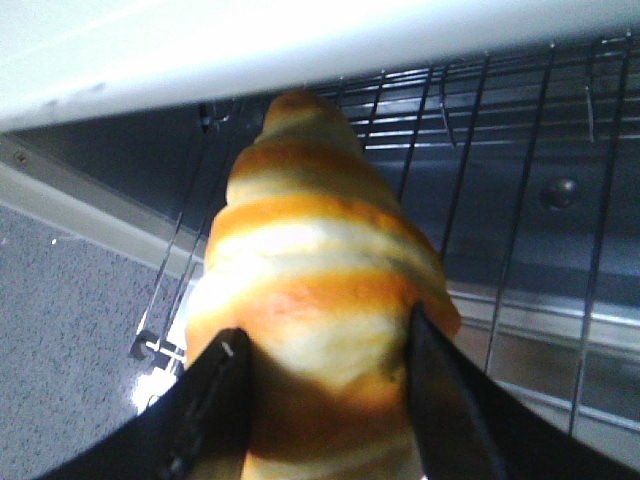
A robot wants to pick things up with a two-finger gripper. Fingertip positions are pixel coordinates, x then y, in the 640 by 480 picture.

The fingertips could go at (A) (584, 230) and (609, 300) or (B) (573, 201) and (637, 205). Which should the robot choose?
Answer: B

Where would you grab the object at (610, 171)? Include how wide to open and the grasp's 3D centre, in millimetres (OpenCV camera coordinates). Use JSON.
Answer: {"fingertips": [[566, 232], [639, 238]], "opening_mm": 25, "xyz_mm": [114, 3, 199]}

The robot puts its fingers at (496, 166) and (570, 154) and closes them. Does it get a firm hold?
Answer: Yes

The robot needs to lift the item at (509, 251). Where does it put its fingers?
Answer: [[497, 186], [556, 187]]

